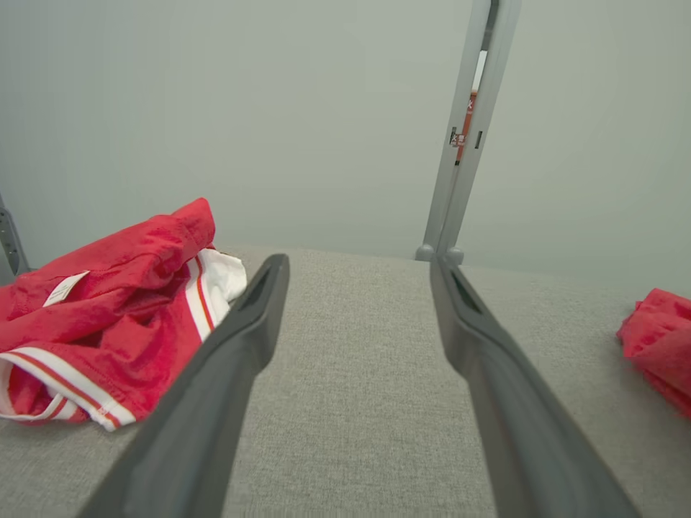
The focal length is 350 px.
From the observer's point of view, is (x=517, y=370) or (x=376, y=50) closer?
(x=517, y=370)

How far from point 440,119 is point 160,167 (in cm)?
57.5

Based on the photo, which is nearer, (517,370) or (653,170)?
(517,370)

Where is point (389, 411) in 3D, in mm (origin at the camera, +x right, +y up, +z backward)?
(31, -106, -247)

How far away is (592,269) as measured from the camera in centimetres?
81.0

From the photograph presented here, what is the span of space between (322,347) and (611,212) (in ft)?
2.505

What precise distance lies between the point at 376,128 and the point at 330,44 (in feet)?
0.549

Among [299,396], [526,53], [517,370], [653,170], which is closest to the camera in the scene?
[517,370]

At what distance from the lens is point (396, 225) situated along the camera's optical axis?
771mm

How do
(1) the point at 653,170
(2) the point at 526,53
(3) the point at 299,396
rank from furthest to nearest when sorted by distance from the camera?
(1) the point at 653,170
(2) the point at 526,53
(3) the point at 299,396

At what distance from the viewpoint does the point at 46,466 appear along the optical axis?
199 millimetres

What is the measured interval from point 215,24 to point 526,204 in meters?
0.698

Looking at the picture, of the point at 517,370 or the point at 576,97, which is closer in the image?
the point at 517,370

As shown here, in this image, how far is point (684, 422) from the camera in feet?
0.842

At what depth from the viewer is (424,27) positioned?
1.947ft

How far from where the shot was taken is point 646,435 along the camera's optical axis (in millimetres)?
245

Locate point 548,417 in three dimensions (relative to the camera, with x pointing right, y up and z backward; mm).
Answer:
(35, -27, -60)

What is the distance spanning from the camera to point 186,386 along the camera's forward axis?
0.219ft

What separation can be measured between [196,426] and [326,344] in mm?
240

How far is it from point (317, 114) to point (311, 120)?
0.016 metres

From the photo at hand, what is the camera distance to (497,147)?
27.04 inches

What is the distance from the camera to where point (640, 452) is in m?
0.234

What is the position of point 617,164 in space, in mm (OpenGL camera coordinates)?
(552, 192, -695)
